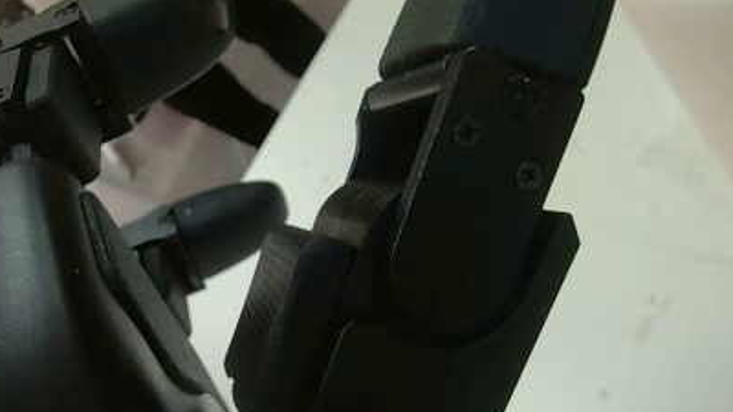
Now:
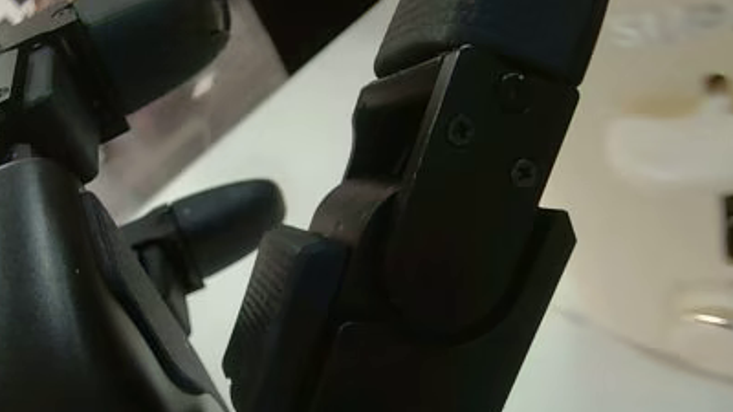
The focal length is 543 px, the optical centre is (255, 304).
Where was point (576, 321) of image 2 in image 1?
out of view
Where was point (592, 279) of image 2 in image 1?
out of view
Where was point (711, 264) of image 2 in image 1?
out of view
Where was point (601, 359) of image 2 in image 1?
out of view
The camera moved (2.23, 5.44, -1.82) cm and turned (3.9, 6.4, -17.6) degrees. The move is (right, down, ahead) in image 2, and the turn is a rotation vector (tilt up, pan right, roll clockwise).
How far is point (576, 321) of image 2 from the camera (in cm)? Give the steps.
Match in image 1: out of view, so can't triangulate
Depth by eye ≈ 24.1 cm
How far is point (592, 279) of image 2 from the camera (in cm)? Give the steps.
Match in image 1: out of view, so can't triangulate
Depth by eye ≈ 20.8 cm
